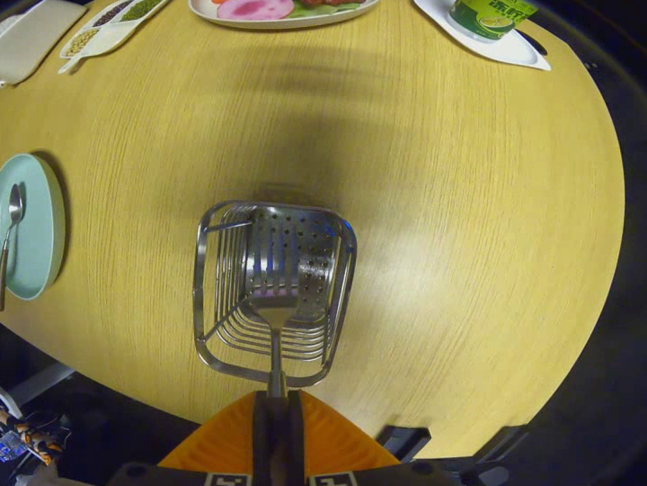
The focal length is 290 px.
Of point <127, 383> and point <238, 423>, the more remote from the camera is point <127, 383>.
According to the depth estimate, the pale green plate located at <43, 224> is 23.0cm from the camera.
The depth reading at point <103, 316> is 24.7cm.
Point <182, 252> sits 23.2cm from the camera.
